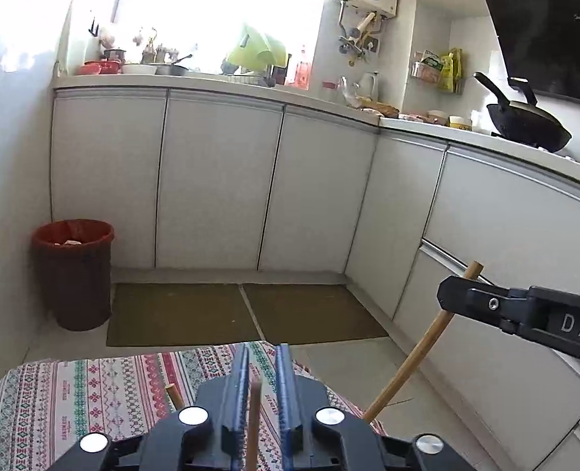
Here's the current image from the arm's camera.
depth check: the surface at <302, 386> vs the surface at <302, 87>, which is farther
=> It's the surface at <302, 87>.
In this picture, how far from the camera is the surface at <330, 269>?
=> The camera is 55.4 inches from the surface at <330, 269>.
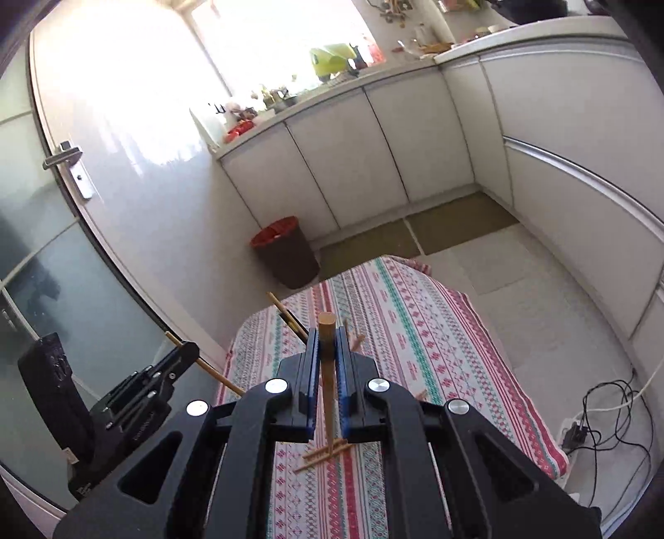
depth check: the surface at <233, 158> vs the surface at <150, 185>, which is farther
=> It's the surface at <233, 158>.
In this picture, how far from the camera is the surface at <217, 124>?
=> The camera is 47.0 inches from the surface at <217, 124>.
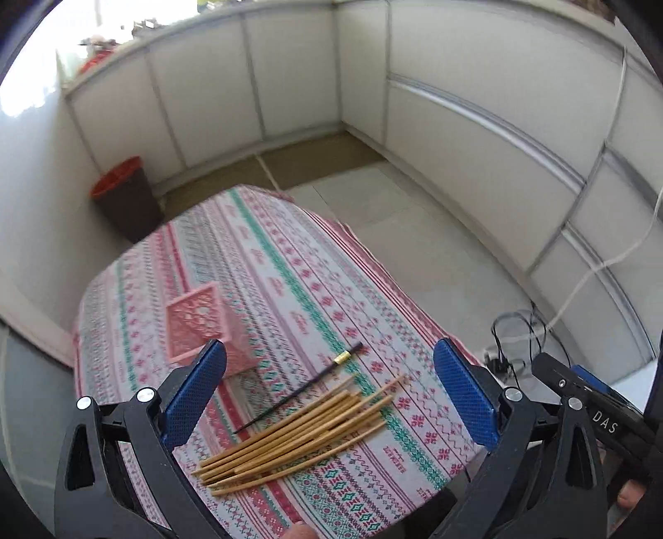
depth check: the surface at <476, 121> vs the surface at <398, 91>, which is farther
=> It's the surface at <398, 91>.
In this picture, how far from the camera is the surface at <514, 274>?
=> The camera is 23.5 inches from the surface at <514, 274>.
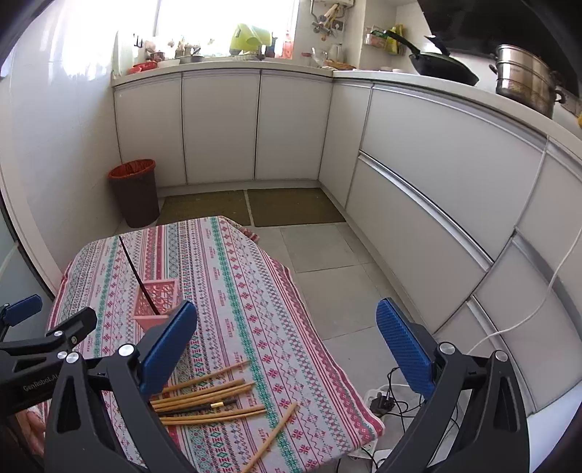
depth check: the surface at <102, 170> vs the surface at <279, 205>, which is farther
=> It's the surface at <279, 205>.
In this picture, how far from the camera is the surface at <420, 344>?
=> The camera is 2.8 inches from the surface at <420, 344>.
